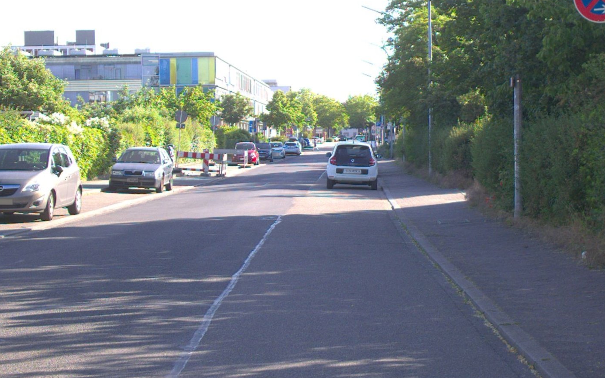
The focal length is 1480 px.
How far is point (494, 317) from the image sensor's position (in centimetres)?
1257

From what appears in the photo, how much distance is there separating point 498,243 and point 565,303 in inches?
275

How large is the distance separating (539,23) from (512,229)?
3.50 meters

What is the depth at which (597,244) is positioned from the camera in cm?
1778

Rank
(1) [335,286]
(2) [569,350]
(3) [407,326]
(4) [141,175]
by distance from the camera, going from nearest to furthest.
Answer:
(2) [569,350] < (3) [407,326] < (1) [335,286] < (4) [141,175]

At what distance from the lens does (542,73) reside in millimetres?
26126

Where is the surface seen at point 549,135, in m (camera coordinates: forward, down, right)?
(22.51, -0.80, 3.76)

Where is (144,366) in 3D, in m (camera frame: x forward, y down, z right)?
(9.92, 1.18, -1.06)

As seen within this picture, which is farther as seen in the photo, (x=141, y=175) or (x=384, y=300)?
(x=141, y=175)

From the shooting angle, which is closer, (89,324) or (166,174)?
(89,324)

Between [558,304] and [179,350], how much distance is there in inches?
156

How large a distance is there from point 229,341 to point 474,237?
1018cm

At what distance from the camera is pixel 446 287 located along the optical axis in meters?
14.9

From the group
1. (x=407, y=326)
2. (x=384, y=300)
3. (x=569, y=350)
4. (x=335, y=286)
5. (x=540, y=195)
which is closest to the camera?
(x=569, y=350)

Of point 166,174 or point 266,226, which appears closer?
point 266,226

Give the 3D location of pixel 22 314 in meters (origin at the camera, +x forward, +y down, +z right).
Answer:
(12.87, 1.08, -2.43)

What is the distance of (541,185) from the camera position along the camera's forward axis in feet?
78.8

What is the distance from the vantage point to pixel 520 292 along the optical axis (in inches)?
550

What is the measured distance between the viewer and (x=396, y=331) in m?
11.6

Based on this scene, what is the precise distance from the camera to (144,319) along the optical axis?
1241 cm

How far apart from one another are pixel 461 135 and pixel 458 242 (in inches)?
987

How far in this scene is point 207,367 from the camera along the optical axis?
9.86m

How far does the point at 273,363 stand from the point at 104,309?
350 cm
